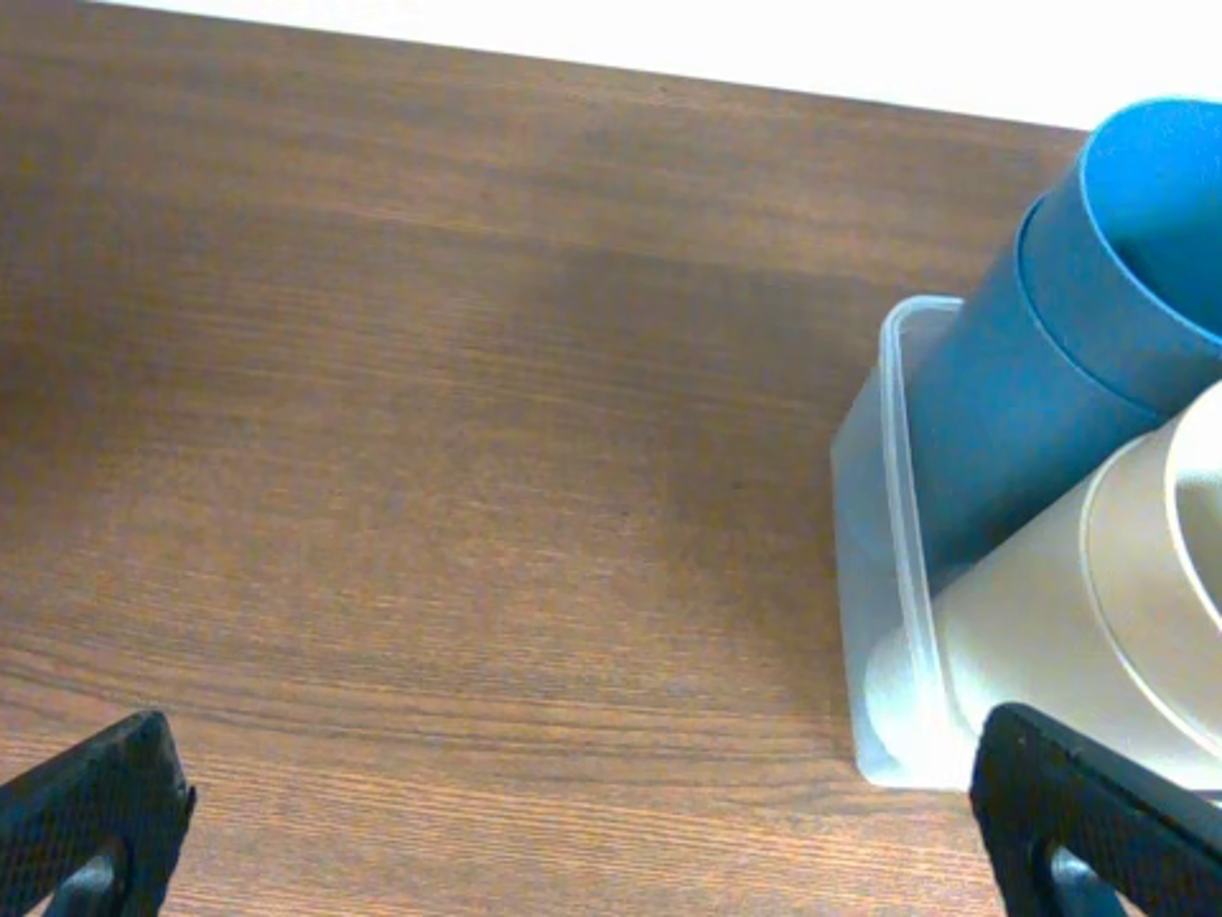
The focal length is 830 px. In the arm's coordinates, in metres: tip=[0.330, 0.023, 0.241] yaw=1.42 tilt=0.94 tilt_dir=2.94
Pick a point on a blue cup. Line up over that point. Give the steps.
Blue cup: at (1210, 250)
Going straight down, the gripper lands at: (540, 850)
Gap right in the image ≈ 0.207 m
Gap up in the image ≈ 0.168 m
Image right, in the arm's axes = (cos(yaw), sin(yaw)) = (cos(1.42), sin(1.42)) = (0.150, 0.989)
Image up, in the arm's axes = (-sin(yaw), cos(yaw)) = (-0.989, 0.150)
Move = gap right * image right + gap up * image up = 0.207 * (0.150, 0.989) + 0.168 * (-0.989, 0.150) = (-0.135, 0.230) m
Goal = tip + move = (0.330, 0.023) + (-0.135, 0.230) = (0.195, 0.253) m
Length of the move = sqrt((-0.135)^2 + 0.230^2) = 0.267 m
Lined up before moving (within 0.02 m)? 0.267 >= 0.02, so no
